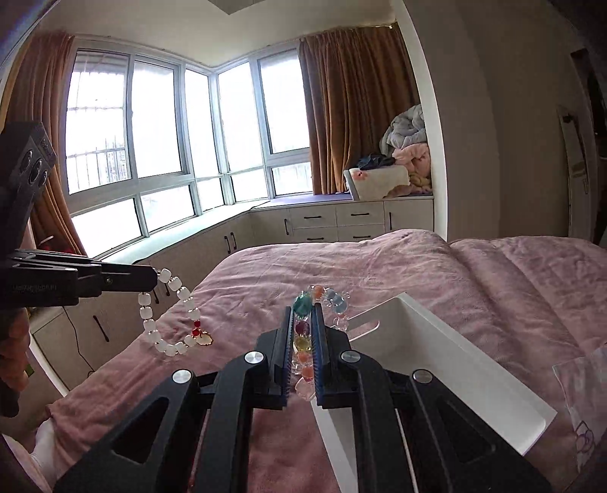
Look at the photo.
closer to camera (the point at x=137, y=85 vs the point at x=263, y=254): The point at x=263, y=254
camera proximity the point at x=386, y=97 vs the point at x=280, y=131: The point at x=386, y=97
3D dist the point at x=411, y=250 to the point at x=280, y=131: 2.07m
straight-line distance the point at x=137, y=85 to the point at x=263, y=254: 1.97m
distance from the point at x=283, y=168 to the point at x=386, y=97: 1.27m
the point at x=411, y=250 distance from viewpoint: 0.60m
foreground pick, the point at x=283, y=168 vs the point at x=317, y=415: The point at x=317, y=415
